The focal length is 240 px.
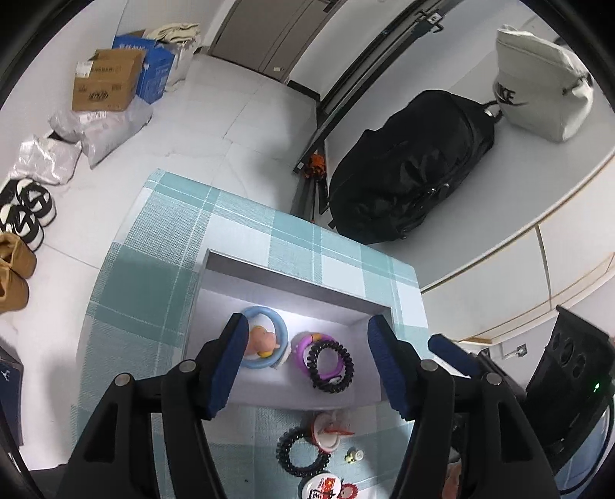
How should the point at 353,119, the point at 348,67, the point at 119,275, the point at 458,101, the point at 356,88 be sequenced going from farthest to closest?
the point at 348,67
the point at 353,119
the point at 356,88
the point at 458,101
the point at 119,275

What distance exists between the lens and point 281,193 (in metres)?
0.996

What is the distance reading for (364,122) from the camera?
93.7cm

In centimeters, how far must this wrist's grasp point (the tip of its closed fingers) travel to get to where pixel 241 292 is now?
9.0

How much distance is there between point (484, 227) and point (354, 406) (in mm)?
409

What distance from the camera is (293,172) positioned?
1115 millimetres

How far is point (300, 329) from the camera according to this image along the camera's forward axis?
231 millimetres

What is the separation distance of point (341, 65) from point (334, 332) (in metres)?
2.409

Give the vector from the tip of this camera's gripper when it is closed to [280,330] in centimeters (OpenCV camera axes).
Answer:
(-2.3, 2.8, 7.9)

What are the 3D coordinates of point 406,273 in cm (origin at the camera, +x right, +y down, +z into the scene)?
(17.6, 2.1, 39.4)

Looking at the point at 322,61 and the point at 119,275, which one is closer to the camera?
the point at 119,275

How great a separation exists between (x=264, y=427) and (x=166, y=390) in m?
0.145

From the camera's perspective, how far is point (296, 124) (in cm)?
144.0

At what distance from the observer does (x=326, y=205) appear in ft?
3.294

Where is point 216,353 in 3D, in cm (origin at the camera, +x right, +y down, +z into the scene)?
(-3.4, 3.5, 8.0)

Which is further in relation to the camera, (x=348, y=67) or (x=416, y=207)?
(x=348, y=67)

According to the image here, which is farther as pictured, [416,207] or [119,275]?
[416,207]

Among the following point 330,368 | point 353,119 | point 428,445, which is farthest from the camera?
point 353,119

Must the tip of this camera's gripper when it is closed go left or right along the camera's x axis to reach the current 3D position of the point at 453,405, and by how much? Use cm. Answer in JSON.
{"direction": "right", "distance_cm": 4.5}

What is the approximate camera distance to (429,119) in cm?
37.6

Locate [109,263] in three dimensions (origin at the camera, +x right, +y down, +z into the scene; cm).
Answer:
(-17.1, 0.1, 15.3)

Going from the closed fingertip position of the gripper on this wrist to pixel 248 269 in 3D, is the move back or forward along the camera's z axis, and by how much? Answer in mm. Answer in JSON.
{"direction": "forward", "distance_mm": 41}

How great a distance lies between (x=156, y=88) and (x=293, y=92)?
4.664ft

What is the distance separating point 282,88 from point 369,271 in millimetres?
2151

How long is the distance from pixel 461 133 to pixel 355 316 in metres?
0.390

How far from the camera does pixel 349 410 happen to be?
0.212 meters

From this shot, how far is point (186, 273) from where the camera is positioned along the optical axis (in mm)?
196
